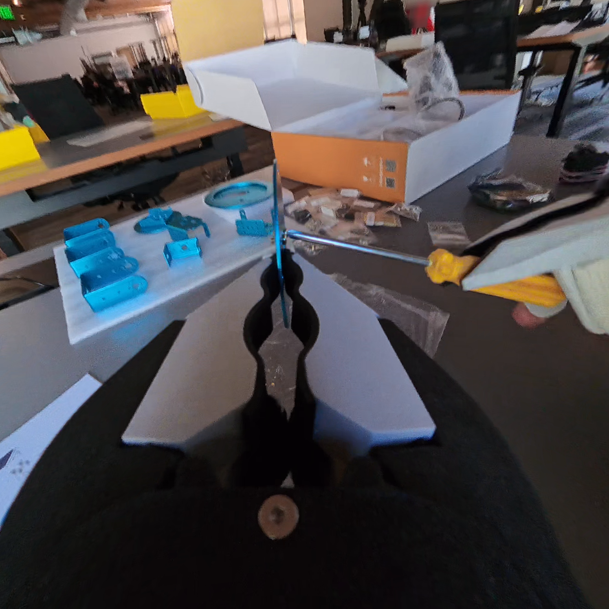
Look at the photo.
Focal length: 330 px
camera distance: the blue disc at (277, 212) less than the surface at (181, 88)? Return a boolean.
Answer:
True
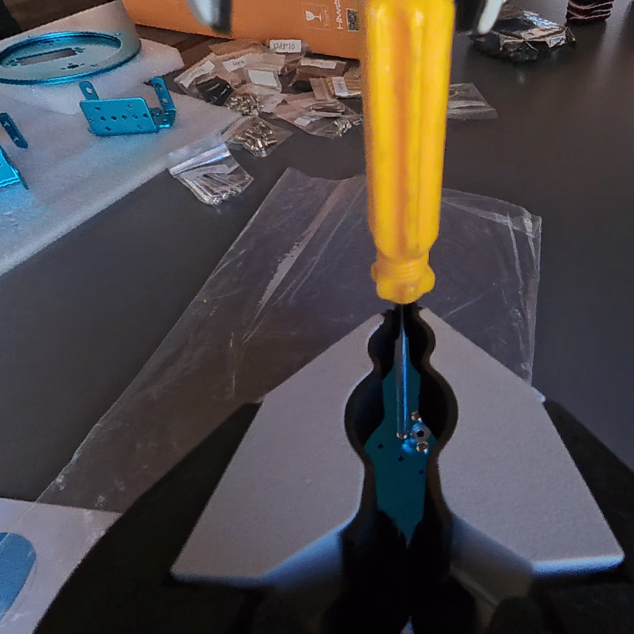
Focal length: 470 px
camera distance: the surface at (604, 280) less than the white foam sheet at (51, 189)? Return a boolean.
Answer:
True
